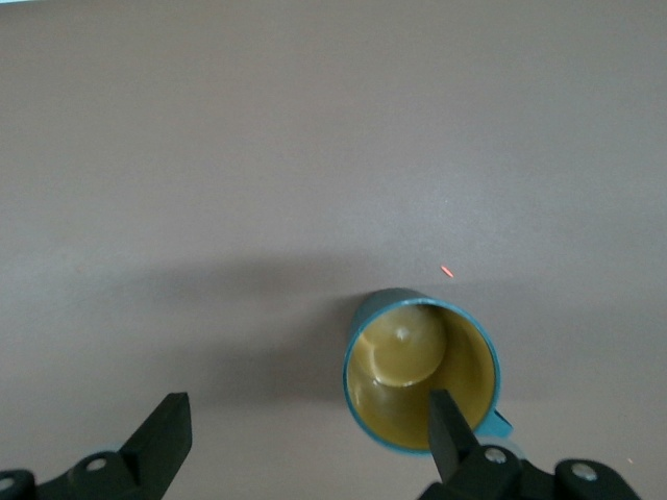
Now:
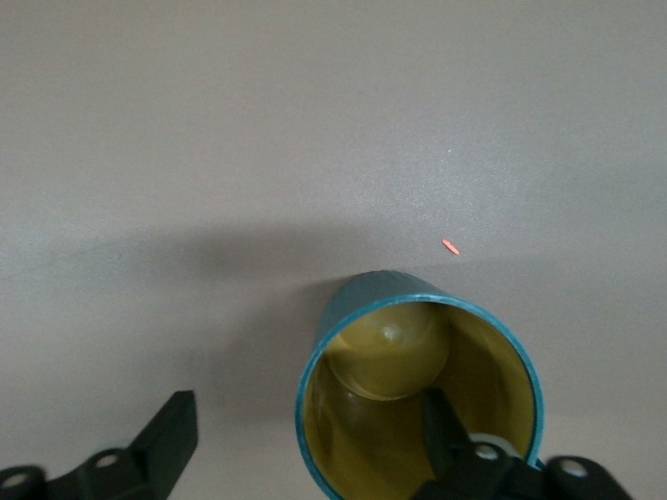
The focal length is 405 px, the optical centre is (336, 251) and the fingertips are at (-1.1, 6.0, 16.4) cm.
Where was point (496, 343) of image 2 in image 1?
[476, 341]
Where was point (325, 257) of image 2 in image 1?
[352, 278]
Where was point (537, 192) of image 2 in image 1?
[512, 232]
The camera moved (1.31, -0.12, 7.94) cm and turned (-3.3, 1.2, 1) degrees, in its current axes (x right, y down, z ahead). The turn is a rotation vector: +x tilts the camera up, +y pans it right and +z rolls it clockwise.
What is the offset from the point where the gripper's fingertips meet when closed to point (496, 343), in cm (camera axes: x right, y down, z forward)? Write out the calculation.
Match in image 1: (476, 341)
Lens distortion: small
With the camera's turn undone = (476, 341) rotated by (3.3, -1.2, -1) degrees = (466, 314)
Disparity in x = 466 − 496 = -30 px
Pixels from centre = 466 − 336 = 130 px
Depth = (focal length × move right − pixels from centre × move ahead) / disparity = (405 × 1.31 − 130 × 7.94) / (-30) = (530.55 − 1032.2) / (-30) = -501.65 / (-30) = 16.7 cm
Right of the camera = (x − centre x) × depth / focal length = (496 − 336) × 16.7 / 405 = 6.6 cm
Down from the camera = (y − centre y) × depth / focal length = (343 − 251) × 16.7 / 405 = 3.8 cm
Offset = (right, down, depth) − fingertips = (6.6, 3.8, 16.7) − (-1.1, 6.0, 16.4) = (7.7, -2.2, 0.3) cm
Between the fingers? no
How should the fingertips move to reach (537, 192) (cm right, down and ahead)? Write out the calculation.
Match in image 1: (512, 232)
Lens distortion: small
With the camera's turn undone = (512, 232) rotated by (3.3, -1.2, -1) degrees = (502, 206)
Disparity in x = 502 − 537 = -35 px
Pixels from centre = 502 − 336 = 166 px
Depth = (focal length × move right − pixels from centre × move ahead) / disparity = (405 × 1.31 − 166 × 7.94) / (-35) = (530.55 − 1318.04) / (-35) = -787.49 / (-35) = 22.5 cm
Right of the camera = (x − centre x) × depth / focal length = (537 − 336) × 22.5 / 405 = 11.2 cm
Down from the camera = (y − centre y) × depth / focal length = (192 − 251) × 22.5 / 405 = -3.3 cm
Offset = (right, down, depth) − fingertips = (11.2, -3.3, 22.5) − (-1.1, 6.0, 16.4) = (12.3, -9.3, 6.1) cm
Between the fingers? no
